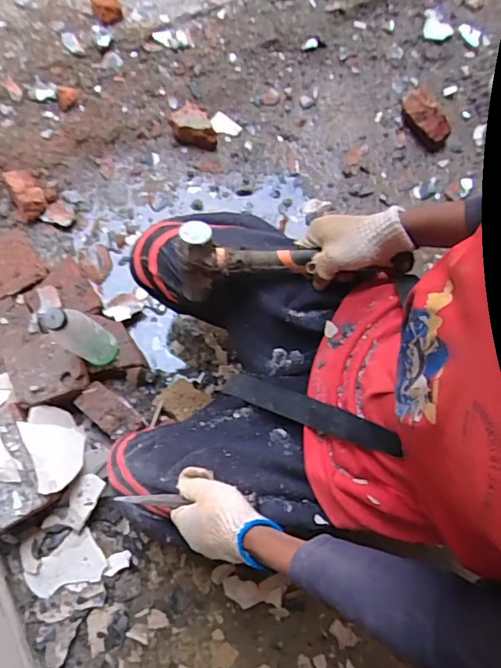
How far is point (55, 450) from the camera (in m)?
0.734
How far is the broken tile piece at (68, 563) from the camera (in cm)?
75.1
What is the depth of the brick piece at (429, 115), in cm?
99.3
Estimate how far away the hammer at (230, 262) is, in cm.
59.8
